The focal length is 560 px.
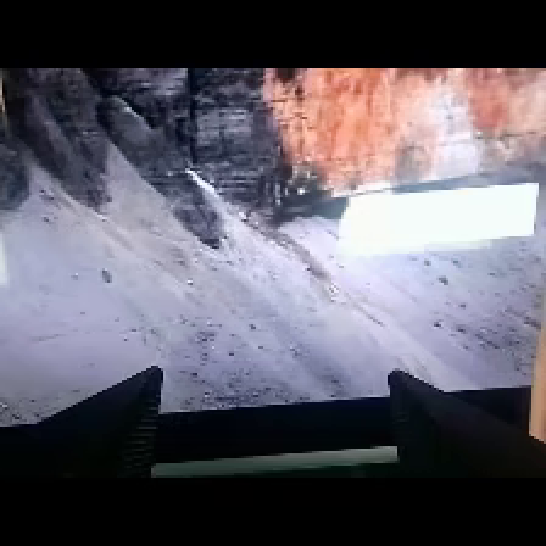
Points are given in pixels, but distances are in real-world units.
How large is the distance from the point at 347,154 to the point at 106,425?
0.28 meters

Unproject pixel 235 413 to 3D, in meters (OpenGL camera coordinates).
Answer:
(-0.001, -0.082, -0.413)

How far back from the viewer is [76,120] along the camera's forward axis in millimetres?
340

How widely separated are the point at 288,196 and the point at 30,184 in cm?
16.4

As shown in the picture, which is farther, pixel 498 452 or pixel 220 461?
pixel 220 461

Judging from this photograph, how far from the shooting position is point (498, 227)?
1.207 ft

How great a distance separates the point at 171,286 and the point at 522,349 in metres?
0.25

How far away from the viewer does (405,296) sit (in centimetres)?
38.4

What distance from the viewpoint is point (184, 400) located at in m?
0.41

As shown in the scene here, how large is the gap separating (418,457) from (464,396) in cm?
29.4

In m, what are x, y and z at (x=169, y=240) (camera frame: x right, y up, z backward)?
(-0.045, 0.041, -0.367)

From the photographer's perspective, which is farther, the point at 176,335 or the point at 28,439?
the point at 176,335

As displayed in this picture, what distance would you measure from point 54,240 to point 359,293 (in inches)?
8.15

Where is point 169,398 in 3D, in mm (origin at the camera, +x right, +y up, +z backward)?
(-50, -70, -408)

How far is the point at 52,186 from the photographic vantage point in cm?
35.3

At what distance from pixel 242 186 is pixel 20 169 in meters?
0.14

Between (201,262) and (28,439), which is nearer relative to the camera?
(28,439)

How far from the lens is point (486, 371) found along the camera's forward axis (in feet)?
1.32

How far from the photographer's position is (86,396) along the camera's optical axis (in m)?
0.41

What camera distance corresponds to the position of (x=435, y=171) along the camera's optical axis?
1.162 feet

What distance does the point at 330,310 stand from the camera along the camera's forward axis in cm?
38.7
